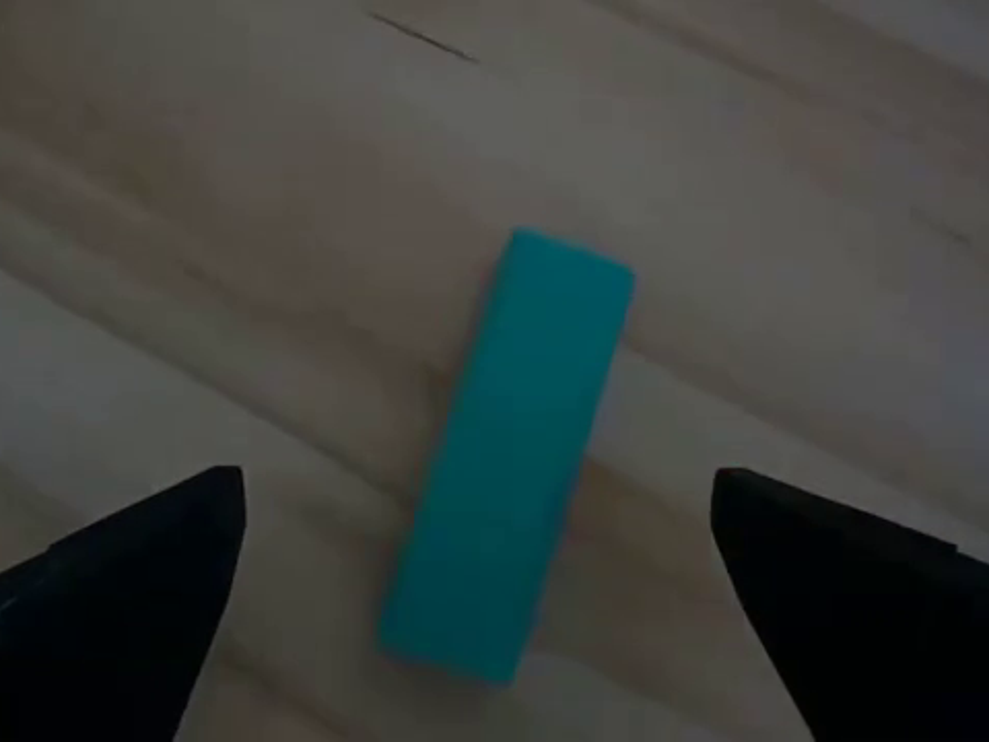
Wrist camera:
Query: I'm curious how long the cyan block is. Answer in m.
Result: 0.076 metres
Query: Can you tell whether the cyan block is broader than 0.01 metres? Answer yes or no.
Result: Yes
